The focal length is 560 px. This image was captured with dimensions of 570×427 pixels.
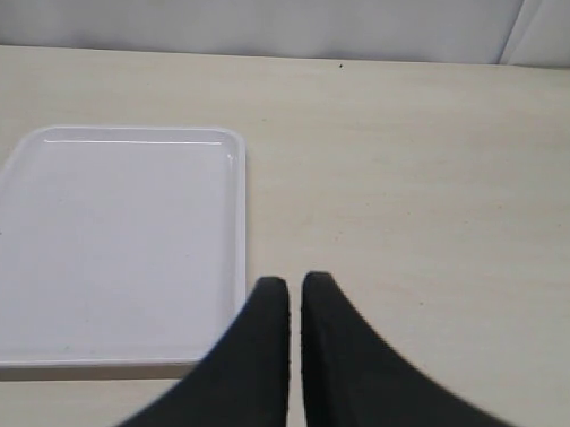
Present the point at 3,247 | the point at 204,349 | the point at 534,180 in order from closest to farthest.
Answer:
the point at 204,349 → the point at 3,247 → the point at 534,180

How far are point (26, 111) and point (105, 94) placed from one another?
7.9 cm

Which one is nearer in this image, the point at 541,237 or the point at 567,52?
the point at 541,237

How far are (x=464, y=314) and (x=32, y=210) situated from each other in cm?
31.5

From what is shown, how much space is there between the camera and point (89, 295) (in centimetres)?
35.4

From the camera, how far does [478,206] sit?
0.455 metres

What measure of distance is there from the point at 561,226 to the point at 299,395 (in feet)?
0.851

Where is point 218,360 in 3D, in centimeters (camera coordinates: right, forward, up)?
(-1.0, 8.1, -2.1)

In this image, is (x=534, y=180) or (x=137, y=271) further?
(x=534, y=180)

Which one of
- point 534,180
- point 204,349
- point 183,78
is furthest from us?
point 183,78

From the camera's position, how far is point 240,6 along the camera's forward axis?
25.23 inches

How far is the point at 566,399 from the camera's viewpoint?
0.320m

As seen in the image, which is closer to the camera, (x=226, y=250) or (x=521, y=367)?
(x=521, y=367)

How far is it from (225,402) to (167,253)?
327 millimetres

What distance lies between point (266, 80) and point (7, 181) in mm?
299

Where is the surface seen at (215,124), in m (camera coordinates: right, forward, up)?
(-0.068, 0.538, 0.087)

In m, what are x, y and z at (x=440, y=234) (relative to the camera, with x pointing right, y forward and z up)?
(0.117, 0.424, -0.015)

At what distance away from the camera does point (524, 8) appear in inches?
25.15

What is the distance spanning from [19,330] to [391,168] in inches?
12.44

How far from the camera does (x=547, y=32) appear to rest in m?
0.658

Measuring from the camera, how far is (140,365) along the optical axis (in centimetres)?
31.1

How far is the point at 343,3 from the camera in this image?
63.6 centimetres

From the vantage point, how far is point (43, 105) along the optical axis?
21.72 inches
